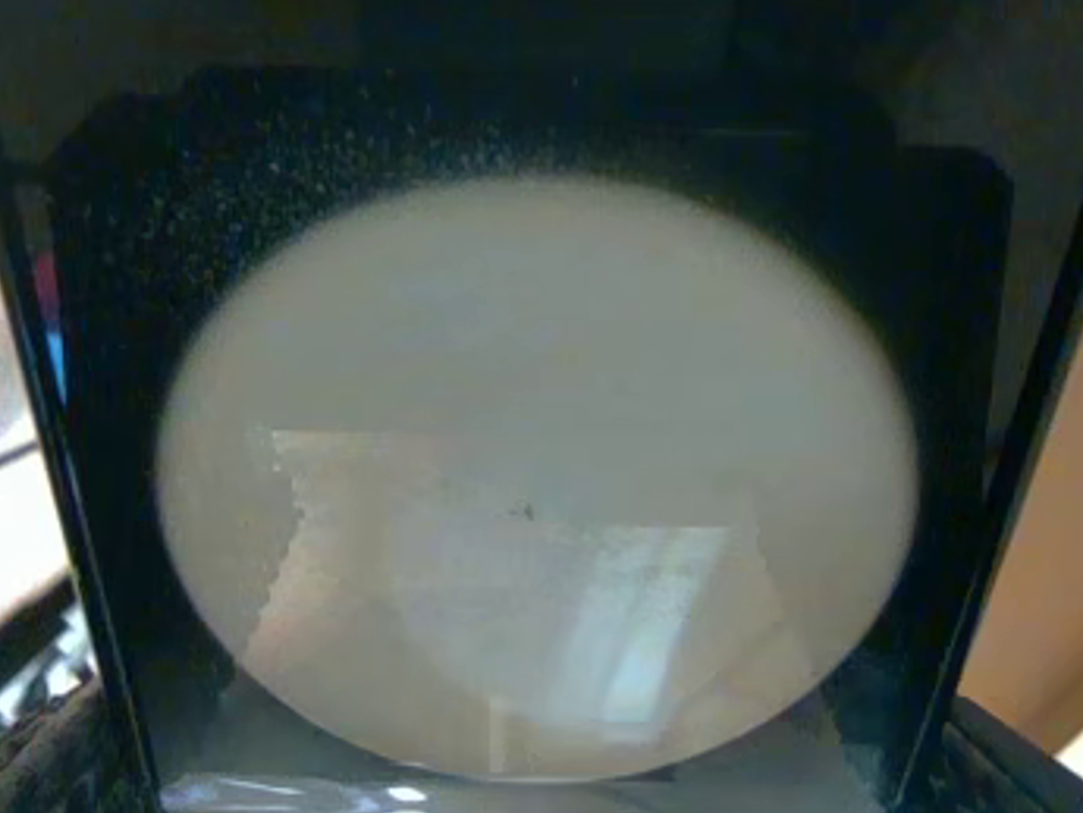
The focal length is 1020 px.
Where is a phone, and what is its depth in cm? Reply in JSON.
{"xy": [557, 149], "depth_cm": 6.4}
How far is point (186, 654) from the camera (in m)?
0.08
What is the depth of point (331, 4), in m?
0.06
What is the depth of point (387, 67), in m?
0.06
